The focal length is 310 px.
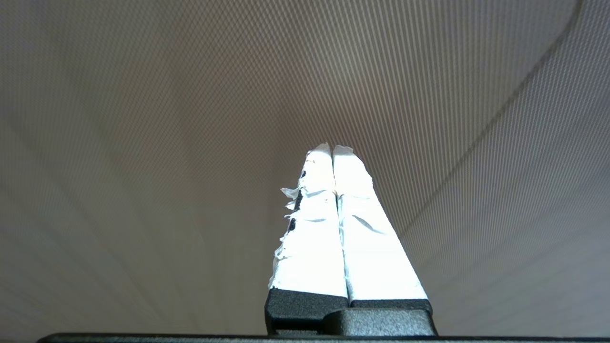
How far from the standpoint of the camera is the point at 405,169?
0.615 ft

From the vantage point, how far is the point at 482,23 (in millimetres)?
119

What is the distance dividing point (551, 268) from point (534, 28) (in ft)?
0.89

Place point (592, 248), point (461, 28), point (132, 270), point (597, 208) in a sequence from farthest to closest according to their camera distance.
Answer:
point (132, 270), point (592, 248), point (597, 208), point (461, 28)

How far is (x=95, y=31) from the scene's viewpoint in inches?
5.30

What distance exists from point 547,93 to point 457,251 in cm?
17.1

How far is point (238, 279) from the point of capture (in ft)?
1.15

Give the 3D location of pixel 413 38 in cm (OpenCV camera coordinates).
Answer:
(4.5, -5.7, 12.9)

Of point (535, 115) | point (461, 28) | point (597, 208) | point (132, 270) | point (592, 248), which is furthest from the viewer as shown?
point (132, 270)

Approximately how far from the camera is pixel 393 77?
0.14 meters

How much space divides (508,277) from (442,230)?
138 mm

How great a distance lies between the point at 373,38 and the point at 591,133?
124mm

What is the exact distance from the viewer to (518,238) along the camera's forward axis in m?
0.25

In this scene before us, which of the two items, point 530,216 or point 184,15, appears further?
point 530,216

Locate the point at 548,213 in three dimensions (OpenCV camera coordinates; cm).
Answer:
(17.1, 2.8, 21.5)

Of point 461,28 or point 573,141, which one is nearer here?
point 461,28

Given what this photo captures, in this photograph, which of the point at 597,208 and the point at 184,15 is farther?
the point at 597,208

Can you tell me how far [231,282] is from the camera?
0.36 meters

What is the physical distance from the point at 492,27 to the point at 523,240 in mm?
200

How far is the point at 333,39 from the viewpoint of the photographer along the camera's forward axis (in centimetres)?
13.3

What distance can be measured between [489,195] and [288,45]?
16.0 centimetres

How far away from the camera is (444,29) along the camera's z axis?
12.5 centimetres

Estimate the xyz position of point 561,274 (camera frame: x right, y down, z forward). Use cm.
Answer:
(25.3, 10.0, 30.2)
